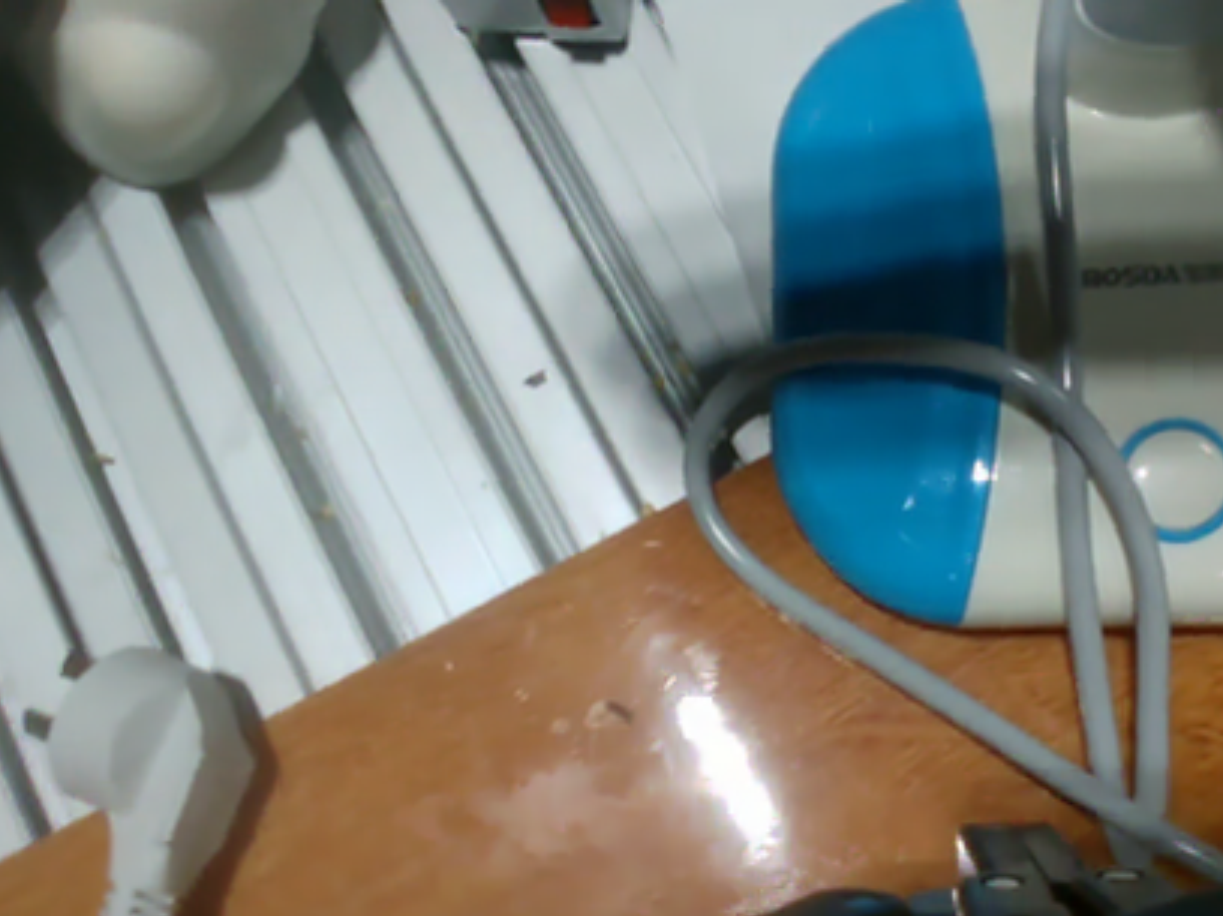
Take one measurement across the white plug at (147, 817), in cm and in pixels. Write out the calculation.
Real span ≈ 3.7 cm
Edge pixels: (54, 771), (216, 852)
Span in the image = √((216 - 54)² + (852 - 771)²) = 181 px
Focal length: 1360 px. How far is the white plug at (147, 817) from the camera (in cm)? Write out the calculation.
Depth = focal length · real span / span in the image = 1360 · 3.7 / 181 = 27.8 cm
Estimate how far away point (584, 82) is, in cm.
35.6
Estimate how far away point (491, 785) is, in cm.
31.7
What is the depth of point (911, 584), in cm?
30.1
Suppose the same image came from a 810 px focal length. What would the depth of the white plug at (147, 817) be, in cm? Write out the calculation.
Depth = focal length · real span / span in the image = 810 · 3.7 / 181 = 16.6 cm
